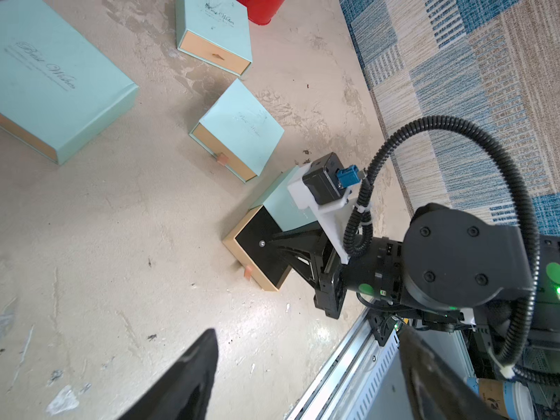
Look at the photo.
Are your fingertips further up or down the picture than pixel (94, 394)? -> up
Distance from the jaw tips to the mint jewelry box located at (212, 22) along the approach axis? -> 31 centimeters
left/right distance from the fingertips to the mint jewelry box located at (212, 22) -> left by 13 centimeters
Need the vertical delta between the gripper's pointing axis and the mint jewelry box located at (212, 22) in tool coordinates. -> up by 15 centimeters
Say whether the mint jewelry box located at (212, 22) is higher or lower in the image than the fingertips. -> higher
